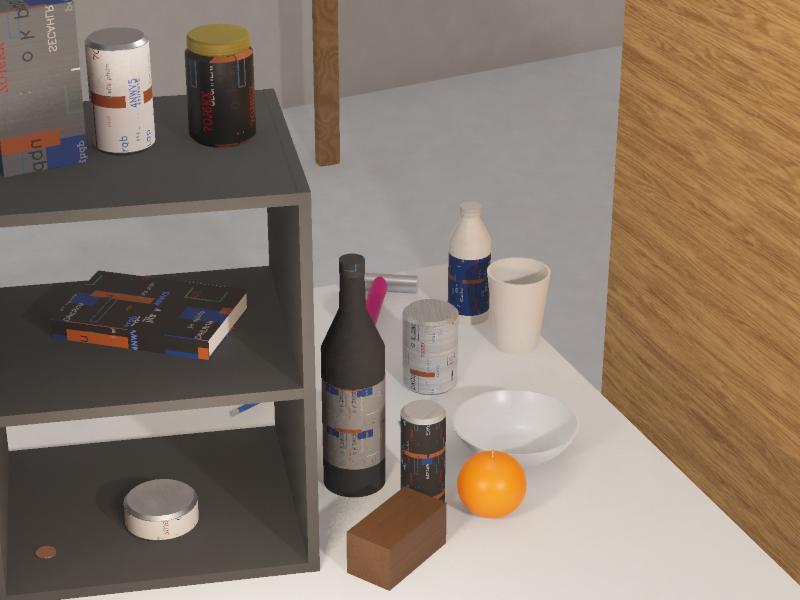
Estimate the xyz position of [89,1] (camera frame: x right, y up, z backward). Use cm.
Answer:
(-80.5, 77.4, -457.3)

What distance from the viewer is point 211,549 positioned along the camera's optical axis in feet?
6.589

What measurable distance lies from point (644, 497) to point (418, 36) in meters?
3.144

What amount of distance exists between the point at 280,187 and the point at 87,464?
1.828 ft

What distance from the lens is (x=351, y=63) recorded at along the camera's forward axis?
16.496 feet

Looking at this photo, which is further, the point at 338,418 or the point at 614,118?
the point at 614,118

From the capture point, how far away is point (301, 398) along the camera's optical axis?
1.887 m

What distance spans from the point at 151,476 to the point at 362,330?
0.331 metres

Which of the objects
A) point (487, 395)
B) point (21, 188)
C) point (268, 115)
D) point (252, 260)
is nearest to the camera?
point (21, 188)

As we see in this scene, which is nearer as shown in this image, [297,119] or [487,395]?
[487,395]

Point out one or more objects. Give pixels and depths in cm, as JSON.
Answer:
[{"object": "bowl", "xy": [516, 424], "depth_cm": 225.9}]

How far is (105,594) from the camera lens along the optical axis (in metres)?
1.954

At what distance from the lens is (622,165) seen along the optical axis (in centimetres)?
273.7

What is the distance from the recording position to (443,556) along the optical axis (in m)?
2.019

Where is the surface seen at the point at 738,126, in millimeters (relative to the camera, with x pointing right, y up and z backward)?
(463, 237, -2410)

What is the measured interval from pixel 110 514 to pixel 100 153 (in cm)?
45.4

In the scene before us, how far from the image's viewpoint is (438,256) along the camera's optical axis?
13.551 ft

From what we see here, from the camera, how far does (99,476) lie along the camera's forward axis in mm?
2143
